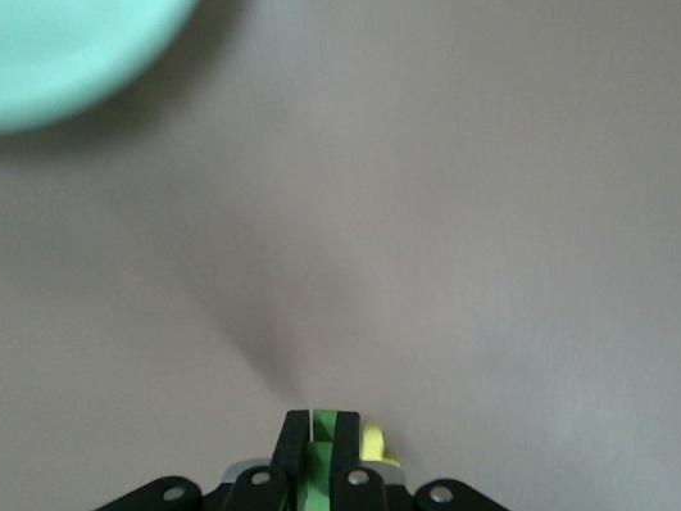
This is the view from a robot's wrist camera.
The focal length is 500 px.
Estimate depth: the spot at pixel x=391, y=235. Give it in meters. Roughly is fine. The z-distance from the camera to the spot at pixel x=391, y=235 is 0.21 m.
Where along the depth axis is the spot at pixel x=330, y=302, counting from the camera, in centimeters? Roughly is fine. Along the camera's viewing axis, the spot at pixel x=330, y=302 is 21 cm out.
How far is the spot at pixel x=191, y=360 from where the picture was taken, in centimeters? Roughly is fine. The camera sees the spot at pixel x=191, y=360 at a depth of 22 cm.
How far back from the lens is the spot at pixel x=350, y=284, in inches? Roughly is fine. Looking through the camera, the spot at pixel x=350, y=284 is about 8 in away.
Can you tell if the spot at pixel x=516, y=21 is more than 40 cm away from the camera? no
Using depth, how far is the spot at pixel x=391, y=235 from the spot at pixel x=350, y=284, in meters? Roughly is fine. The vector from the spot at pixel x=391, y=235 to the spot at pixel x=350, y=284 has a length of 0.03 m.
